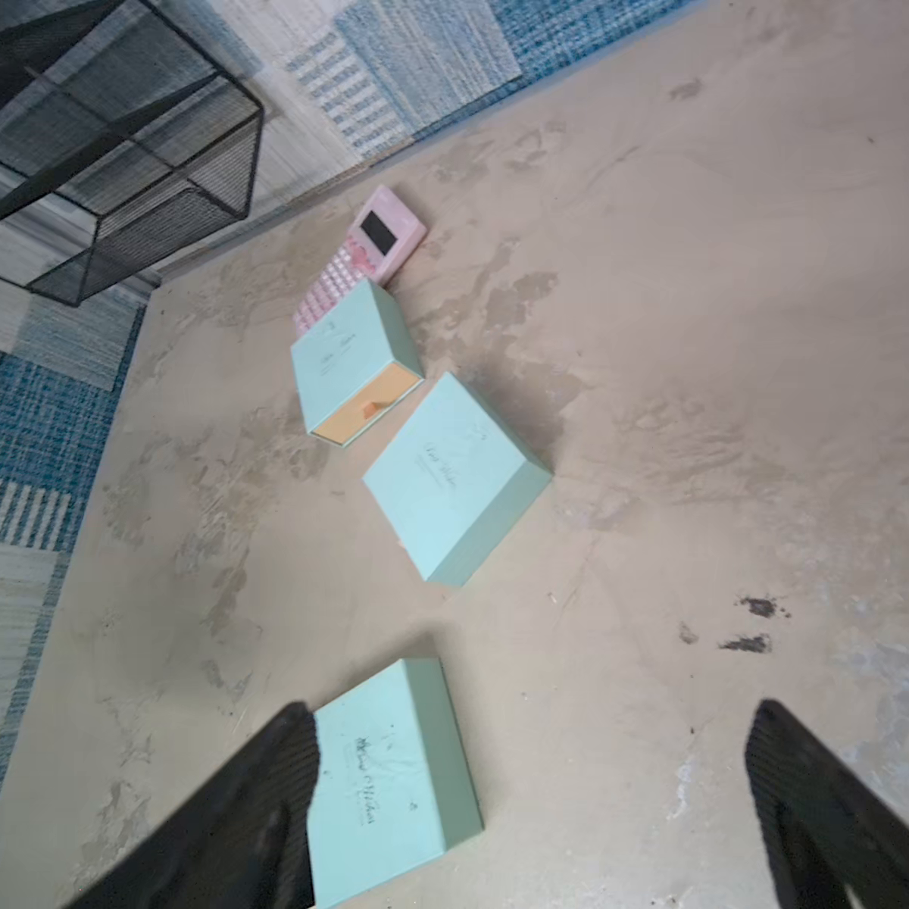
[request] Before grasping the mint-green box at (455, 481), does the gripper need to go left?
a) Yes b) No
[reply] a)
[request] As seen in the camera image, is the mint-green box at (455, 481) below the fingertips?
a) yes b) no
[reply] b)
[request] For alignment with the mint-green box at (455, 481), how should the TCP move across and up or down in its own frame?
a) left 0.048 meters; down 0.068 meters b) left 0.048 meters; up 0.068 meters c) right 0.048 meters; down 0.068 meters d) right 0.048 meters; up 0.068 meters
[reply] a)
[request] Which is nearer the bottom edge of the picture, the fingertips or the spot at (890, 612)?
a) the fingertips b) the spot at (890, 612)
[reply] a)
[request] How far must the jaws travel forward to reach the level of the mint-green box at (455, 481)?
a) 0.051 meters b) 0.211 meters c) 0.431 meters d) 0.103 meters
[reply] b)
